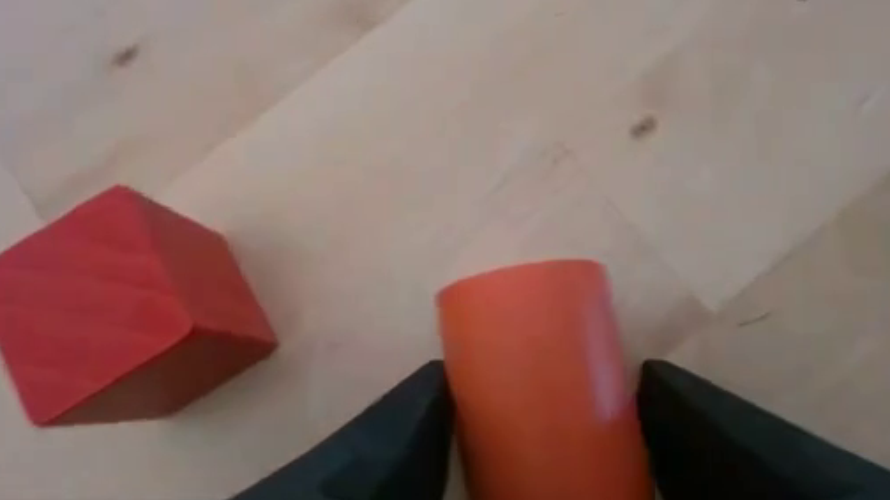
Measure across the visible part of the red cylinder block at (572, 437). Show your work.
True size ~ 2.7 cm
Opposite edges: (464, 459), (635, 425)
Apparent size = sqrt((635 - 464)**2 + (459 - 425)**2) = 174 px
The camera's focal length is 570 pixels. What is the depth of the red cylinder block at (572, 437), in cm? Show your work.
Depth = focal length * true size / apparent size = 570 * 2.7 / 174 = 8.8 cm
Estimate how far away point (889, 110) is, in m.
0.107
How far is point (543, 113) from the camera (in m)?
0.112
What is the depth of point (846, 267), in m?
0.104
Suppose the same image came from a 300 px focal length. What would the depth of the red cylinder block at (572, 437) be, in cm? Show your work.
Depth = focal length * true size / apparent size = 300 * 2.7 / 174 = 4.7 cm
